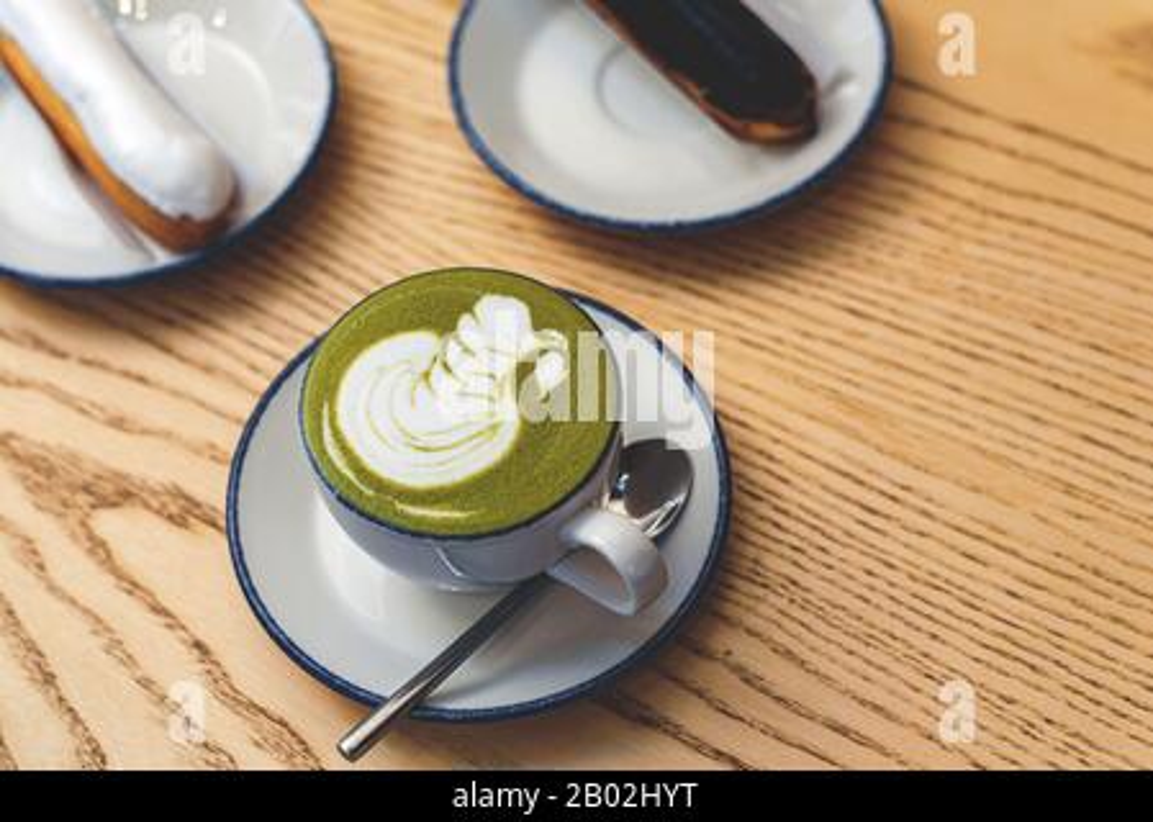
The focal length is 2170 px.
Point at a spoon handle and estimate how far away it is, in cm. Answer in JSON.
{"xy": [437, 671], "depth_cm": 61.4}
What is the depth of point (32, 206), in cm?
74.0
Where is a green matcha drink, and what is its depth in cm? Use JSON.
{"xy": [460, 402], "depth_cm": 60.8}
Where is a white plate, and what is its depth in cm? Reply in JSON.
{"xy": [414, 617], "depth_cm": 64.0}
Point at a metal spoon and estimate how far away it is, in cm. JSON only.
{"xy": [627, 497], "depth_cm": 65.0}
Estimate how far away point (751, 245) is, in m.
0.72
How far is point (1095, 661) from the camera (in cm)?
62.8
